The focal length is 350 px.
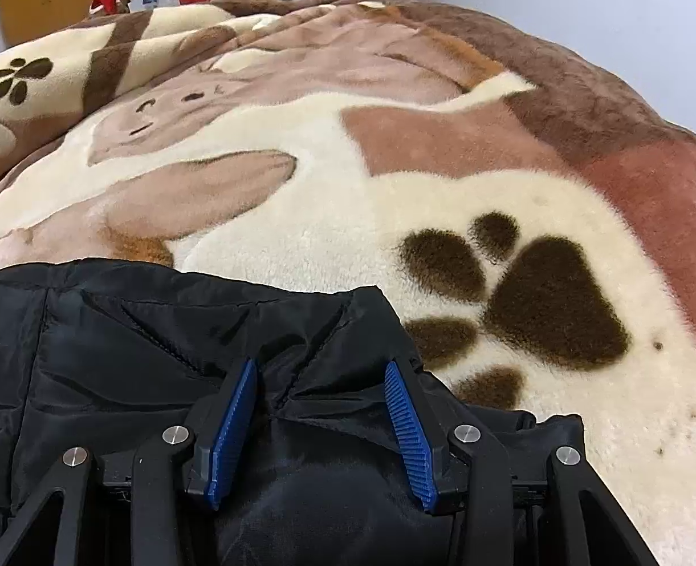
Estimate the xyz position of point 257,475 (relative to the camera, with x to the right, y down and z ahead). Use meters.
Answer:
(-0.026, 0.057, 0.091)

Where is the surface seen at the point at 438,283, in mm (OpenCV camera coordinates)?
(43, 0, 162)

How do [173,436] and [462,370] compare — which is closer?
[173,436]

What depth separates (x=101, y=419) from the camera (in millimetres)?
106

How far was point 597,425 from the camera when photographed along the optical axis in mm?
107

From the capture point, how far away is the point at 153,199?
0.225 meters

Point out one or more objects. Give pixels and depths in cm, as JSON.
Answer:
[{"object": "blanket-covered bed", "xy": [494, 194], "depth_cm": 19.5}]

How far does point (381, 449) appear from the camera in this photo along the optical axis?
10.5 centimetres

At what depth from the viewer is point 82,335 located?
12.4 centimetres

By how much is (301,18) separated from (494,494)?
2.523 ft

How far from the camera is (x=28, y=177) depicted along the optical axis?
0.298 m

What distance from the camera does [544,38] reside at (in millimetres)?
964

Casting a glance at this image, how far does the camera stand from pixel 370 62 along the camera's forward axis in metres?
0.387

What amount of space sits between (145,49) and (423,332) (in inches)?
23.71

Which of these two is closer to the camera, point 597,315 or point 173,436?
point 173,436

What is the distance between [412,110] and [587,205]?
0.171 metres

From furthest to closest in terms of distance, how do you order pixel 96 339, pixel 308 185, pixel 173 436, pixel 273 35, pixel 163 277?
pixel 273 35 > pixel 308 185 > pixel 163 277 > pixel 96 339 > pixel 173 436

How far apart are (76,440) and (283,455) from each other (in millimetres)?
87
